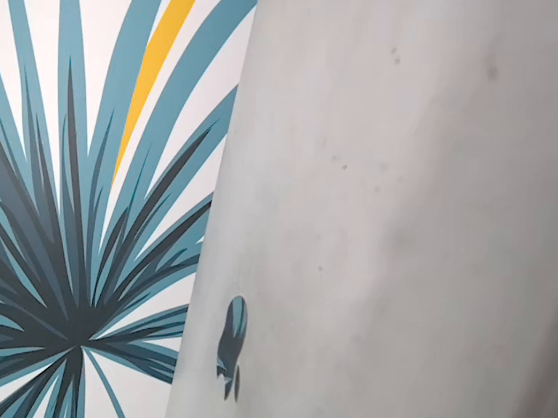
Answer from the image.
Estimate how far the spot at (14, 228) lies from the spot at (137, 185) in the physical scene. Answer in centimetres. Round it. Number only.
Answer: 10
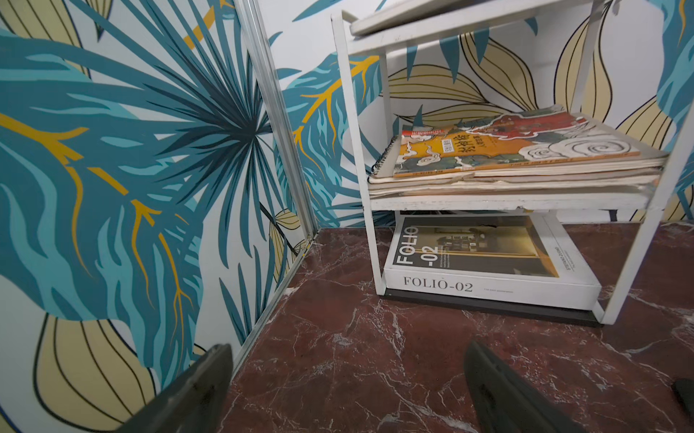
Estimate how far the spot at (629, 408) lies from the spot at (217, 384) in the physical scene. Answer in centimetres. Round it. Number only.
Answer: 38
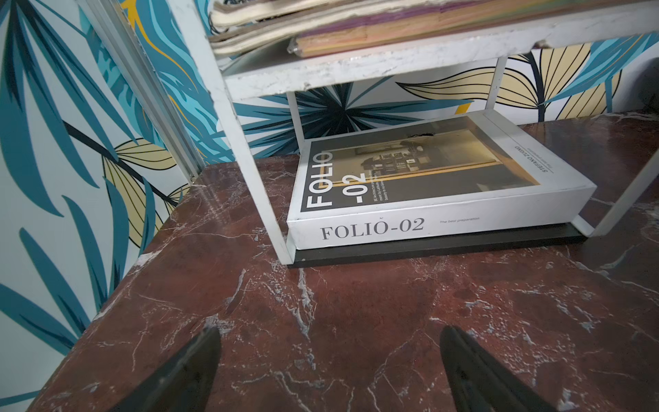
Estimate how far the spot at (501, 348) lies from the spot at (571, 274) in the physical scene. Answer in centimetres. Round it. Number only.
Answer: 10
